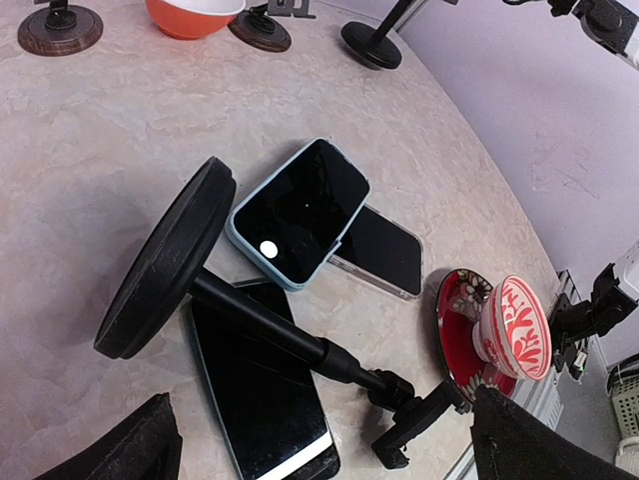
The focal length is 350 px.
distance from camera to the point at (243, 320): 0.19 m.
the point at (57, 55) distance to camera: 0.23 m.
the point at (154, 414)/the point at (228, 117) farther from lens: The point at (228, 117).
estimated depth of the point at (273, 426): 0.20 m.
